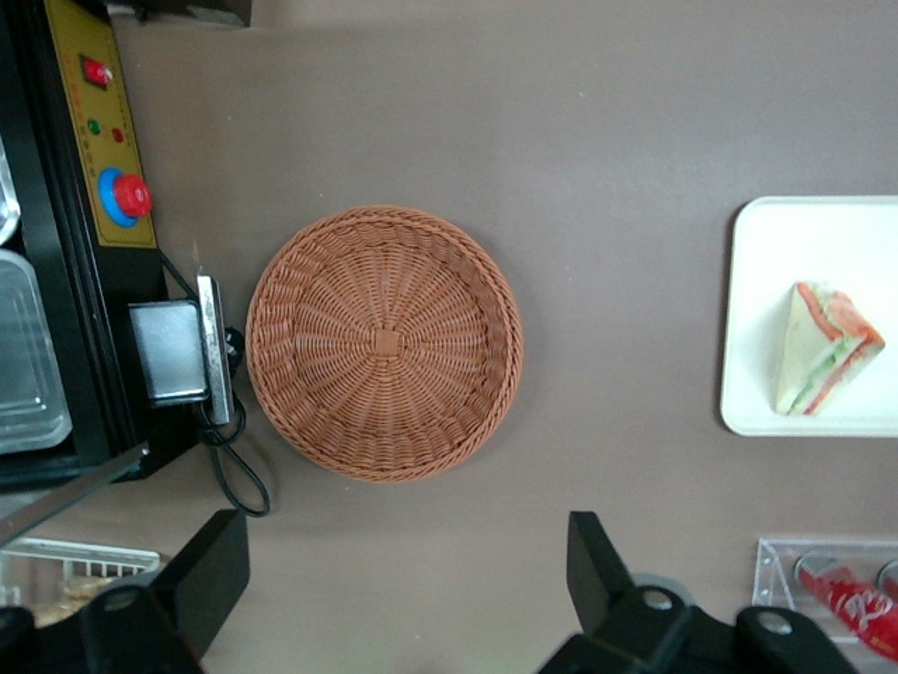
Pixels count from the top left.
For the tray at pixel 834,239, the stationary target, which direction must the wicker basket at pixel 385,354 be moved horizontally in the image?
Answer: right
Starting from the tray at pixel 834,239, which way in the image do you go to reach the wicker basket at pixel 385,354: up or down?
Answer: down
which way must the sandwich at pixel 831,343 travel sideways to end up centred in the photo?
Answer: left
